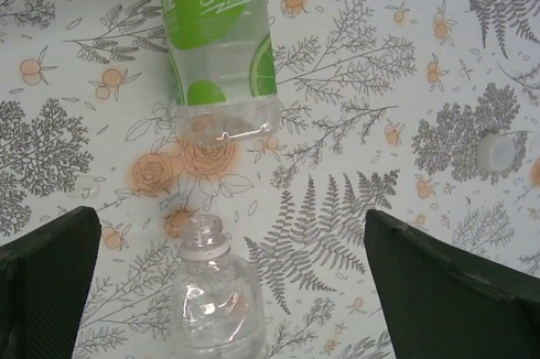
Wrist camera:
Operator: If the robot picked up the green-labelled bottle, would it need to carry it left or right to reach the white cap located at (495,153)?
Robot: right
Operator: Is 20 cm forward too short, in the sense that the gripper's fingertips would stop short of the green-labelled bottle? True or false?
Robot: false
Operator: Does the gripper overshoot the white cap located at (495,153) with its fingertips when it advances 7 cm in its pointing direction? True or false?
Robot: false
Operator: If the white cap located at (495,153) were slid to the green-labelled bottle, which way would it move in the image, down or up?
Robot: up
